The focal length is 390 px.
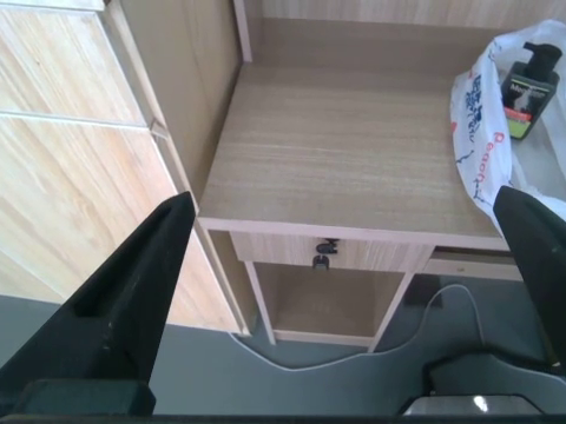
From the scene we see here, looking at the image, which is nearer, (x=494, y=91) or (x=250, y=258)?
(x=494, y=91)

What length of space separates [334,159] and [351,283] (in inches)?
23.73

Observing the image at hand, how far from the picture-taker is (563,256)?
3.71 inches

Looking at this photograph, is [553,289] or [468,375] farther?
[468,375]

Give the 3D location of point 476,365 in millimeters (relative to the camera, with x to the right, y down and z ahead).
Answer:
(532, 425, 1051)

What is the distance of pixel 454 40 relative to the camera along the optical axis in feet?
2.334

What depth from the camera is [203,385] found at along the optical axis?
1059 mm

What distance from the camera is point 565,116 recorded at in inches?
20.08

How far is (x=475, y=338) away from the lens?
109.4 cm

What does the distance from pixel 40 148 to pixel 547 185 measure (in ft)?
2.155

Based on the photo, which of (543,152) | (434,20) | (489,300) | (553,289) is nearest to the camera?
(553,289)

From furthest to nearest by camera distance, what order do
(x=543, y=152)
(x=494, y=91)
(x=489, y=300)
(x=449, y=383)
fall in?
1. (x=489, y=300)
2. (x=449, y=383)
3. (x=543, y=152)
4. (x=494, y=91)

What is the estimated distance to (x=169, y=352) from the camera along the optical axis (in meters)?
1.115

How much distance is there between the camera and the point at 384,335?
1113 millimetres

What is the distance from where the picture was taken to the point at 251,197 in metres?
0.518

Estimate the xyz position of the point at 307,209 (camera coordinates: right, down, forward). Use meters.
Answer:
(0.029, -0.003, 0.503)

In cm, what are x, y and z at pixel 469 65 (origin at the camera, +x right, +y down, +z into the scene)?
(32.1, -25.3, 66.7)

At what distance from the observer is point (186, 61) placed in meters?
0.493

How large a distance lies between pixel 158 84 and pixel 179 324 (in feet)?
2.556

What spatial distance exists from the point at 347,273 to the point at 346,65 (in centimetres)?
59.9

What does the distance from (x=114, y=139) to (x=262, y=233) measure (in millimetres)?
215

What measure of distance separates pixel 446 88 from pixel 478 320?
0.780 meters

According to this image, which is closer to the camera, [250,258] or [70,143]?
[70,143]
